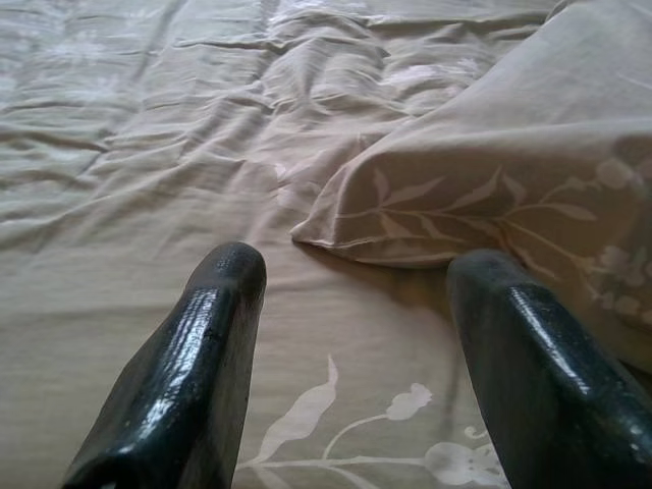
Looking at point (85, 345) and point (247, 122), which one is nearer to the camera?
point (85, 345)

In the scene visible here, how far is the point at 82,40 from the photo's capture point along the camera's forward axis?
20.74 inches

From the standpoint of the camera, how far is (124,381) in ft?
0.20

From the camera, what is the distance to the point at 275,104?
44.5 cm

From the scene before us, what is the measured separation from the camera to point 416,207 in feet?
0.94

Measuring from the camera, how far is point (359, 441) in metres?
0.23

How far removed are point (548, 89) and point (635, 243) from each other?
0.13 metres

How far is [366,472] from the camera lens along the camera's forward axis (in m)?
0.22

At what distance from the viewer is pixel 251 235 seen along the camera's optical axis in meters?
0.33

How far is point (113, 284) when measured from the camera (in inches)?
11.61

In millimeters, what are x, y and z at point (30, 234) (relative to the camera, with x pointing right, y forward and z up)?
(-234, 321, 4)

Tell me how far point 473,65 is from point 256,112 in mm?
287

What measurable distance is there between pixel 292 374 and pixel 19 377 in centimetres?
16.8

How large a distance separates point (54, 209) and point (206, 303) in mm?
341

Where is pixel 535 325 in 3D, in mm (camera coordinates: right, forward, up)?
(34, 66, -14)

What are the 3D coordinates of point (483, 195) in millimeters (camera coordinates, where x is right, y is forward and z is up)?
(99, 259, 29)

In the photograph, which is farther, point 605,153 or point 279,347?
point 279,347

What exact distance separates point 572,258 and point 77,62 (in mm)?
558

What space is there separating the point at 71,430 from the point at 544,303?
0.27 metres

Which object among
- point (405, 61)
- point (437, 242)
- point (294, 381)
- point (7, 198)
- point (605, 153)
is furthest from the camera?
point (405, 61)

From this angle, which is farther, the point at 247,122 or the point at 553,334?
the point at 247,122

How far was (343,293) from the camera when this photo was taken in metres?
0.30

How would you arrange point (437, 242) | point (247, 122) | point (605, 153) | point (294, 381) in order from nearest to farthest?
point (605, 153) < point (294, 381) < point (437, 242) < point (247, 122)
